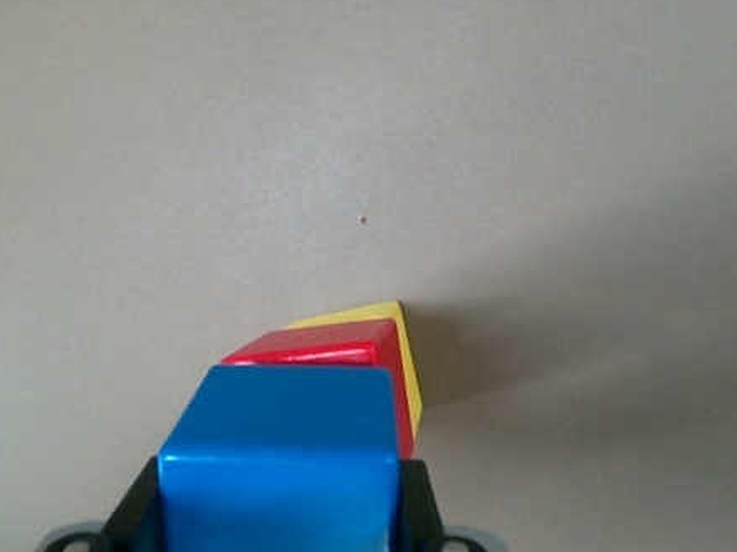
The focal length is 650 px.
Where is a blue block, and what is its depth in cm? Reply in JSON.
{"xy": [279, 524], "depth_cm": 13.9}
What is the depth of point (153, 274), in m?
0.306
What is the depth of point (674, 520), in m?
0.263
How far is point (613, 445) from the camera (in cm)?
26.7
